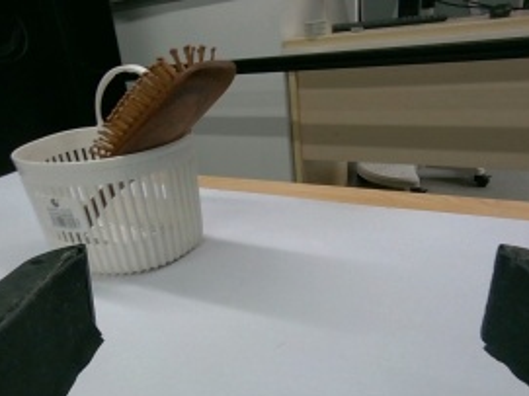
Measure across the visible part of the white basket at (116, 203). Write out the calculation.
Actual size ≈ 13.0 cm
Edges: (36, 209), (197, 189)
Apparent size = sqrt((197 - 36)^2 + (209 - 189)^2) = 162 px
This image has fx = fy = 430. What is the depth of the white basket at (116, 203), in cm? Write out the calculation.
Depth = focal length * actual size / apparent size = 430 * 13.0 / 162 = 34.5 cm
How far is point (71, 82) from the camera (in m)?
1.527
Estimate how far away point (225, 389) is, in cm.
22.8
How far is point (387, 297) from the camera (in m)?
0.284
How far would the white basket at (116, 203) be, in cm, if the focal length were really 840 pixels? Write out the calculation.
Depth = focal length * actual size / apparent size = 840 * 13.0 / 162 = 67.4 cm
